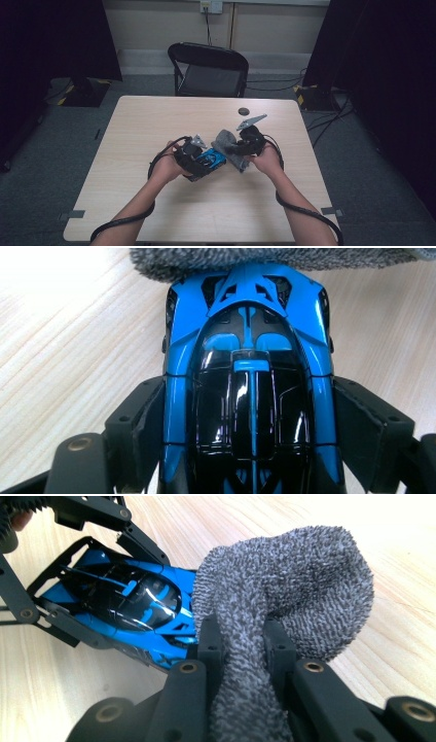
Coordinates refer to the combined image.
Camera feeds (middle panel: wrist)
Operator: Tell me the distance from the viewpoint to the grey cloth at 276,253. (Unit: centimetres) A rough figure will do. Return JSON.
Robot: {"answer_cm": 10}
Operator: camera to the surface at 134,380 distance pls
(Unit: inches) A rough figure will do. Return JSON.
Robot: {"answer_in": 7}
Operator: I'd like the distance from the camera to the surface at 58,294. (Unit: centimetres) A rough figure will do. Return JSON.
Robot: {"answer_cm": 19}
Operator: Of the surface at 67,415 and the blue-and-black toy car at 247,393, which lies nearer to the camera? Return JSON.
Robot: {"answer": "blue-and-black toy car at 247,393"}
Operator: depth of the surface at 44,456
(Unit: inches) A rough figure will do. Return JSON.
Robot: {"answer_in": 6}
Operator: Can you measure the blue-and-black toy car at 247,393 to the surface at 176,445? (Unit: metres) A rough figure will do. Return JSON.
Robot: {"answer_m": 0.03}
